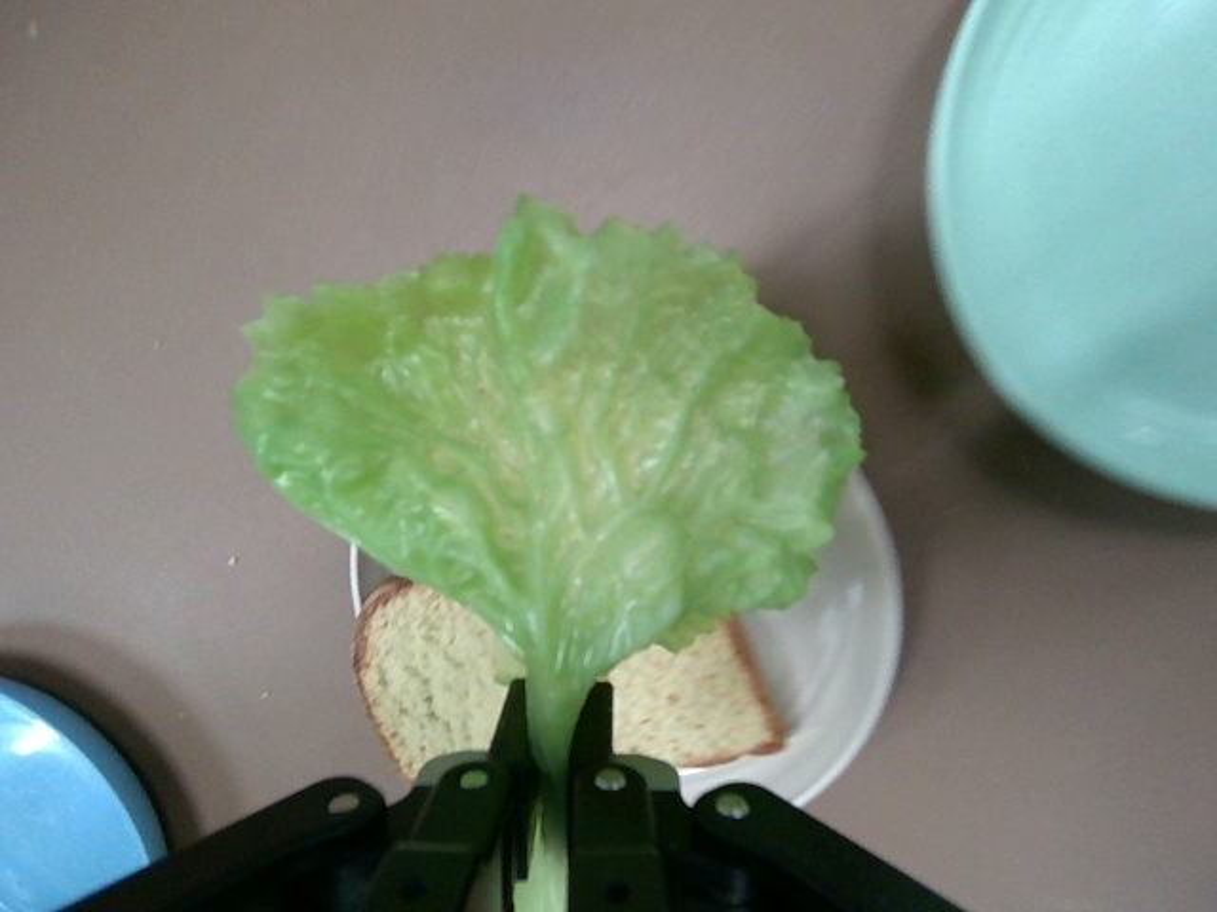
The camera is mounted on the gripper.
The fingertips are 0.12 m off the table.
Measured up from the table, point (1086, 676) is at 0.00 m.
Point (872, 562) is 0.02 m above the table.
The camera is 0.26 m above the table.
